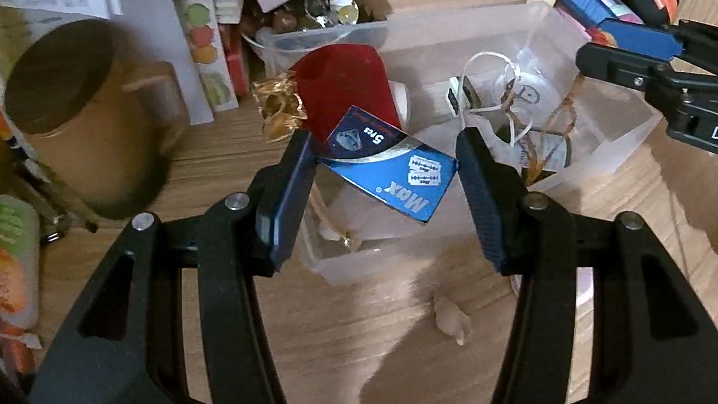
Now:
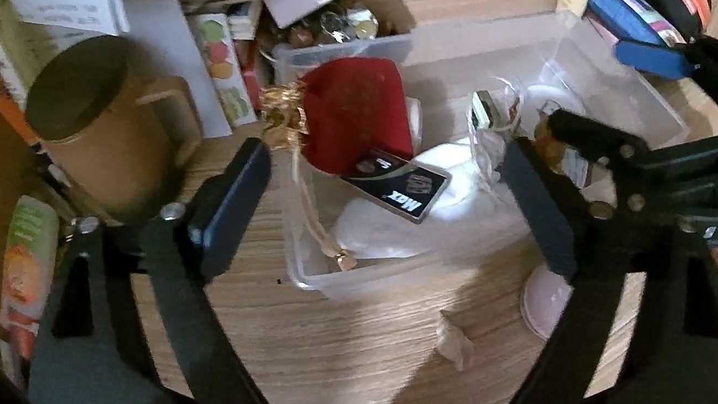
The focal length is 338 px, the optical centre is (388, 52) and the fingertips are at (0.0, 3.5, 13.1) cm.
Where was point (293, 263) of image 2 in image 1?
[302, 247]
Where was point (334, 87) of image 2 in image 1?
[325, 73]
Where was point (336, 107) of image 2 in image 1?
[329, 92]
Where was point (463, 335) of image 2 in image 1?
[460, 311]
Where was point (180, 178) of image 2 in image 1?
[165, 167]
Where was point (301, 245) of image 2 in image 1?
[307, 229]
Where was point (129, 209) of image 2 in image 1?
[112, 203]
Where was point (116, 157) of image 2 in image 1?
[100, 148]
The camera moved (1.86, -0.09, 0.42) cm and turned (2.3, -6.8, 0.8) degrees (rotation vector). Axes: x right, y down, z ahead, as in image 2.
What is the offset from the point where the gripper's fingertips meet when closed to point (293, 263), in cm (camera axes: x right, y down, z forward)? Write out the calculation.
Match in image 1: (302, 247)
Lens distortion: too large to triangulate
Depth by eye ≈ 11.5 cm
Right of the camera ≈ -3.9 cm
Down from the camera ≈ 8.7 cm
Offset = (right, down, depth) - fingertips = (-3.9, 8.7, 11.5) - (0.0, 3.5, 13.1) = (-3.9, 5.2, -1.6) cm
Between the fingers? no
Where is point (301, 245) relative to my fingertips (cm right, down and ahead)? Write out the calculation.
Match in image 1: (307, 229)
Lens distortion: significant, but it mostly cancels in the depth
Corrected for the turn = (307, 229) rotated by (-2.3, 6.8, -0.8) degrees = (350, 244)
Shift in x = 350 - 301 = 49 px
Pixels from centre = 350 - 388 = -38 px
Depth = (focal length × move right - pixels from centre × move ahead) / shift = (338 × 1.86 - (-38) × 0.42) / 49 = (628.68 - (-15.96)) / 49 = 644.64 / 49 = 13.2 cm
Right of the camera ≈ -3.9 cm
Down from the camera ≈ 8.8 cm
Offset = (right, down, depth) - fingertips = (-3.9, 8.8, 13.2) - (0.0, 3.5, 13.1) = (-3.9, 5.3, 0.1) cm
Between the fingers? no
